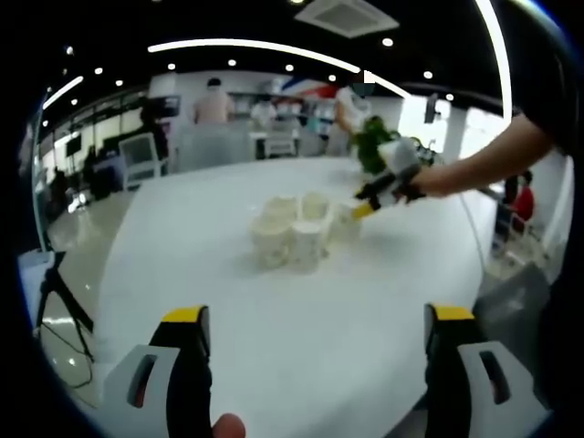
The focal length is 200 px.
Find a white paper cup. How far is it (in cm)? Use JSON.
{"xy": [270, 234], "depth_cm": 31.6}
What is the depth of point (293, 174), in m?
0.915
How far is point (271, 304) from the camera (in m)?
0.284
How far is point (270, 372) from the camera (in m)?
0.186
